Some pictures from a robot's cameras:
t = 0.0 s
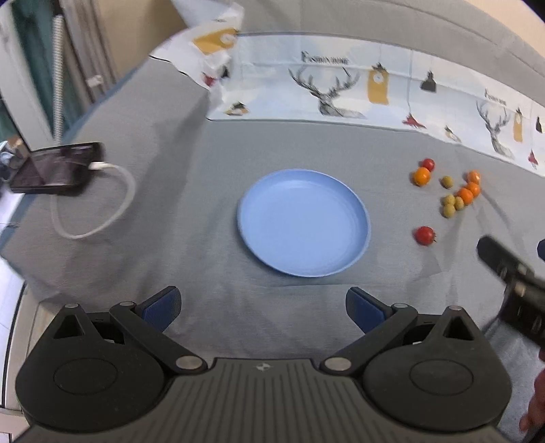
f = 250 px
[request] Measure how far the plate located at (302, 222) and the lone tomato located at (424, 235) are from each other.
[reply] roughly 20.6 cm
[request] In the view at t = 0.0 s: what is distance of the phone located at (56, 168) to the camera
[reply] roughly 22.2 cm
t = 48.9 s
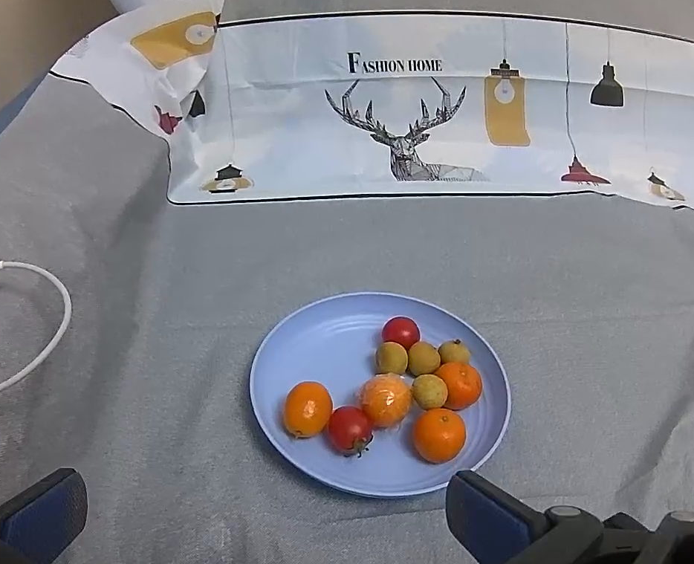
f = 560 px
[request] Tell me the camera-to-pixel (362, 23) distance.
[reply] roughly 67.0 cm
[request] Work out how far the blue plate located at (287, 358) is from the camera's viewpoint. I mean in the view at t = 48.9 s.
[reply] roughly 43.1 cm
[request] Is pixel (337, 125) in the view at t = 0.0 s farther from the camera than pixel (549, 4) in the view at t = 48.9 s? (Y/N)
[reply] N
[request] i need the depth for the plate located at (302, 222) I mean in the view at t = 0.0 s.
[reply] roughly 38.3 cm
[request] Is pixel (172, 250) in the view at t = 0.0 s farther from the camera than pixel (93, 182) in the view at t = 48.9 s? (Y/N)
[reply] N
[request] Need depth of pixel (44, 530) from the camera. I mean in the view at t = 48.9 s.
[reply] roughly 9.9 cm
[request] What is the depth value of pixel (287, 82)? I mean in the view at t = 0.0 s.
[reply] roughly 60.1 cm
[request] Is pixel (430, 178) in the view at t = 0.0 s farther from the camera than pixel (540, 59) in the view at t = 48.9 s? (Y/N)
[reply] N
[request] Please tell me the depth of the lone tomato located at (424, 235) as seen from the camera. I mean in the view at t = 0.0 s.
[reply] roughly 35.6 cm
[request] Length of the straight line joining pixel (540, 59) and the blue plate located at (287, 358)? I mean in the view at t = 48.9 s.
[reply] roughly 56.0 cm
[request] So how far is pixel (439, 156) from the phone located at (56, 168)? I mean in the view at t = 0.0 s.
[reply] roughly 73.2 cm
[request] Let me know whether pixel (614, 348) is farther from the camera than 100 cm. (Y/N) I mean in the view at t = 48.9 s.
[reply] N
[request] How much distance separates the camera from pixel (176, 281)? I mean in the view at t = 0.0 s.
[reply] roughly 32.9 cm
